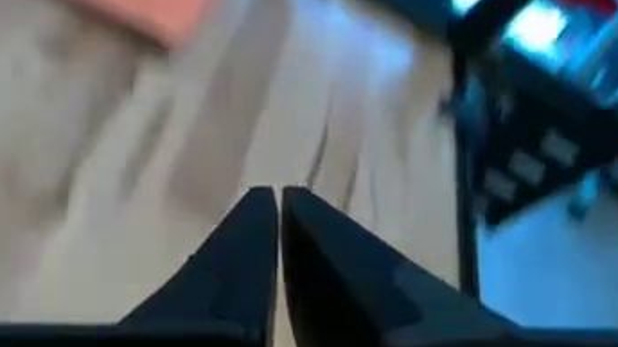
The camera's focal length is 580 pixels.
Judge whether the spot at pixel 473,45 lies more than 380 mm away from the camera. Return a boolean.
True
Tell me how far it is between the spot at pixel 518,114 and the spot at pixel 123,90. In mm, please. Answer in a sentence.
That's roughly 436 mm.
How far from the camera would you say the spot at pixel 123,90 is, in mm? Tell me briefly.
Looks like 388 mm.
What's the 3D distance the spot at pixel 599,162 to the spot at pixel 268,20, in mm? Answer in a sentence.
They're about 382 mm apart.
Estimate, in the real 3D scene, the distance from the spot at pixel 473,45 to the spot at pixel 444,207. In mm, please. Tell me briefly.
200 mm
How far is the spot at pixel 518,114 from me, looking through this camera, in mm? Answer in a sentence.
The spot at pixel 518,114 sits about 652 mm away.
